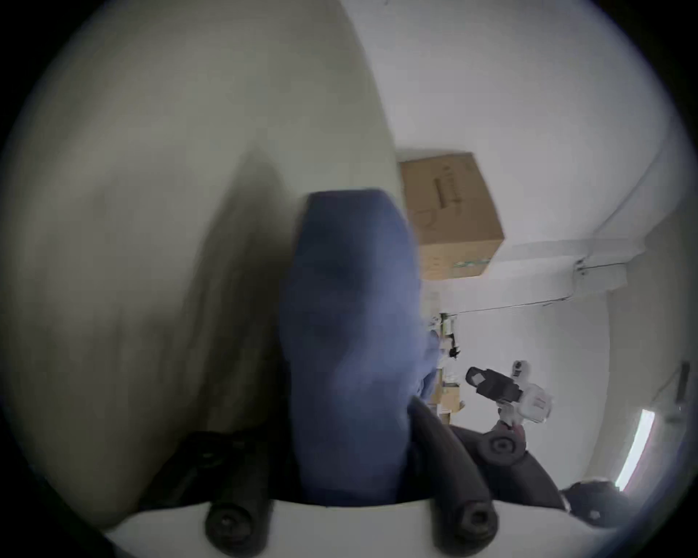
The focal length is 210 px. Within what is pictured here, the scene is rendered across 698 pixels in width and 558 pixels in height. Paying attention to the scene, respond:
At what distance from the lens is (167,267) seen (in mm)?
39

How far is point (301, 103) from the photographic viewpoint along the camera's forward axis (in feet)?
0.343

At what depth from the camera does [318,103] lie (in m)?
0.132
